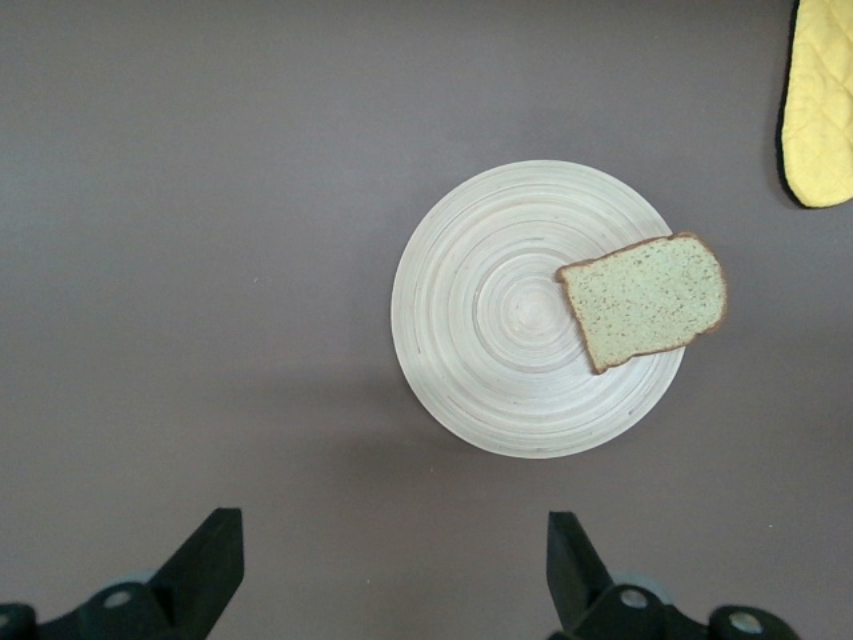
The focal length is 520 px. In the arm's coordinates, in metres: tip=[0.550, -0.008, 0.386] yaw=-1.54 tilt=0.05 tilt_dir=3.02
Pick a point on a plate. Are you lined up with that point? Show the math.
Plate: at (493, 356)
Spot straight below the gripper: (423, 337)
Error right in the picture ≈ 0.073 m
Error up in the picture ≈ -0.024 m
Picture right, in the arm's axes = (cos(yaw), sin(yaw)) = (cos(-1.54), sin(-1.54)) = (0.031, -1.000)
Picture up, in the arm's axes = (-sin(yaw), cos(yaw)) = (1.000, 0.031)
Move = error right · picture right + error up · picture up = 0.073 · (0.031, -1.000) + (-0.024) · (1.000, 0.031) = (-0.022, -0.074) m
Target = tip + move = (0.550, -0.008) + (-0.022, -0.074) = (0.528, -0.082) m
Length of the move = √((-0.022)² + (-0.074)²) = 0.077 m
Lined up (within 0.02 m)? 0.077 ≥ 0.02, so no
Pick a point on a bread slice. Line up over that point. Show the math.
Bread slice: at (649, 296)
Spot straight below the gripper: (423, 337)
Error right in the picture ≈ 0.221 m
Error up in the picture ≈ 0.039 m
Picture right, in the arm's axes = (cos(yaw), sin(yaw)) = (cos(-1.54), sin(-1.54)) = (0.031, -1.000)
Picture up, in the arm's axes = (-sin(yaw), cos(yaw)) = (1.000, 0.031)
Move = error right · picture right + error up · picture up = 0.221 · (0.031, -1.000) + 0.039 · (1.000, 0.031) = (0.046, -0.220) m
Target = tip + move = (0.550, -0.008) + (0.046, -0.220) = (0.596, -0.228) m
Length of the move = √(0.046² + (-0.220)²) = 0.225 m
Lined up before the move (within 0.02 m)? 0.225 ≥ 0.02, so no
